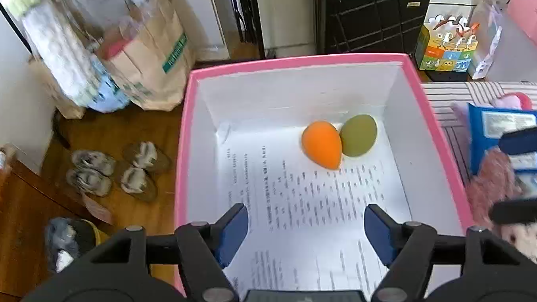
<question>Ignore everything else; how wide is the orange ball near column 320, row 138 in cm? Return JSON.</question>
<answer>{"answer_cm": 4.1}</answer>
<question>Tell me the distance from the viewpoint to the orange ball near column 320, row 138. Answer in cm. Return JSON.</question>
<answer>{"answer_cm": 29.9}</answer>
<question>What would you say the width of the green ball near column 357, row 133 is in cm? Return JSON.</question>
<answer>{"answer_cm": 3.8}</answer>
